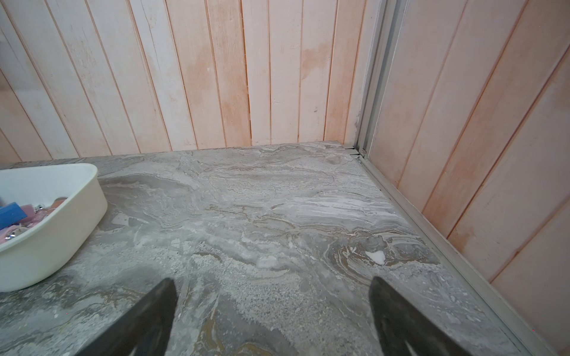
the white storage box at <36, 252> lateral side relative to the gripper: left
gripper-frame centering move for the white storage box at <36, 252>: left by 25.1 centimetres, then down by 7.4 centimetres
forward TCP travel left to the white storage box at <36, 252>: 8.8 centimetres
